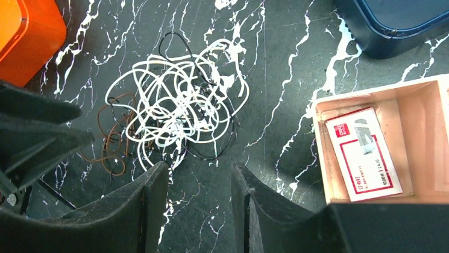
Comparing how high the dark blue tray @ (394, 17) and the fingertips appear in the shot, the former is higher.
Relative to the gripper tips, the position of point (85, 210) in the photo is lower.
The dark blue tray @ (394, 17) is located 15.9 centimetres from the end effector's fingertips.
